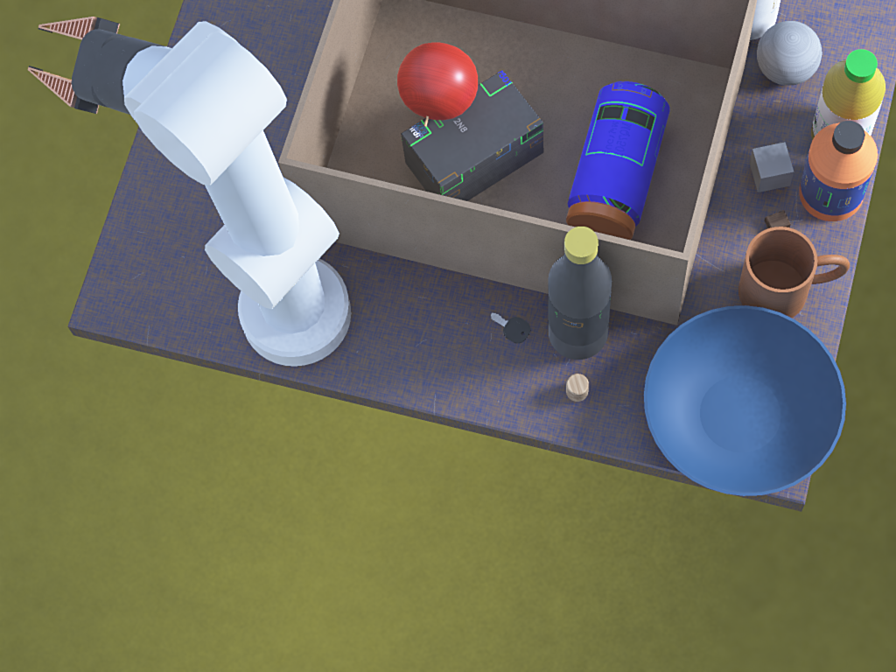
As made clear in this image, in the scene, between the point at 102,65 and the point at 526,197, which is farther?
the point at 526,197

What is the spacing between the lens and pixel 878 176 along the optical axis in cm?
295.2

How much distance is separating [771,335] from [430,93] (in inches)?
16.24

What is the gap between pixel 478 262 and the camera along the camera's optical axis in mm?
1991

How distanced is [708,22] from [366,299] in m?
0.45

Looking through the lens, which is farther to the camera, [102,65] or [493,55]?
[493,55]

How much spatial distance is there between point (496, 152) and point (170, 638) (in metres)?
1.07

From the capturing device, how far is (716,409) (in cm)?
196.3

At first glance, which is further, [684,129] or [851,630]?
[851,630]

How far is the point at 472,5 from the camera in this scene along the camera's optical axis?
6.961 feet

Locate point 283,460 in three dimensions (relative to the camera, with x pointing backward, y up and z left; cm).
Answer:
(-284.3, -17.8, 23.5)

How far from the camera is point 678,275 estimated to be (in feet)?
6.17

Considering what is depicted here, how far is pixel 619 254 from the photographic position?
187.2cm

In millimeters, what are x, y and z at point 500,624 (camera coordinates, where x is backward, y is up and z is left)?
(-2745, -398, -72)

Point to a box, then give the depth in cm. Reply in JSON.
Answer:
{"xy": [475, 142], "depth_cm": 199.9}

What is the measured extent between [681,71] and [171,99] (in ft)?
2.29

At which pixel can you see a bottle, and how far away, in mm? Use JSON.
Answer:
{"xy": [579, 297], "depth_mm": 1850}

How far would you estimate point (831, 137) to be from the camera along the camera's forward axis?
1.94 m

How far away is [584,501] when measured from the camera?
9.187ft
